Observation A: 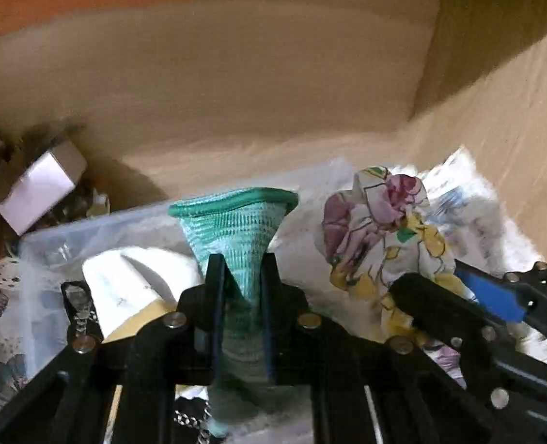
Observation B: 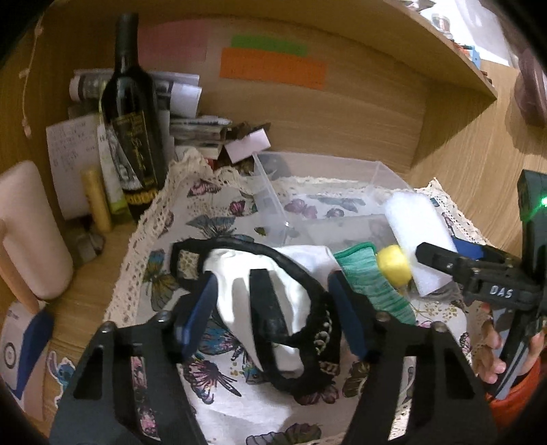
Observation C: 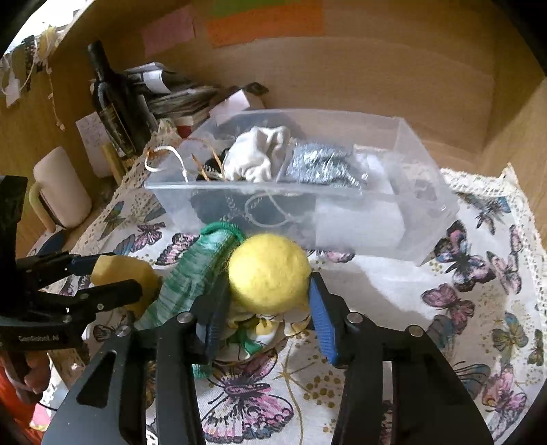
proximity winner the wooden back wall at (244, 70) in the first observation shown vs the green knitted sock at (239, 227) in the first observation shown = green knitted sock
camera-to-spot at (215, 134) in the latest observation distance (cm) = 27.0
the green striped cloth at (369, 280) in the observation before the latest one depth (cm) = 18.3
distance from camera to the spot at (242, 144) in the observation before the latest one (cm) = 32.9
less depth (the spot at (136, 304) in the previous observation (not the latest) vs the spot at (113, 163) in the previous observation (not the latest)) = spot at (136, 304) in the previous observation (not the latest)
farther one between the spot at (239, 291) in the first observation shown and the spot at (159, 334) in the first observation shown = spot at (239, 291) in the first observation shown
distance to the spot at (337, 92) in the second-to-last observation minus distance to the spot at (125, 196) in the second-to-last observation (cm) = 13.9
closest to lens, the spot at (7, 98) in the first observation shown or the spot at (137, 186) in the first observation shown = spot at (7, 98) in the first observation shown
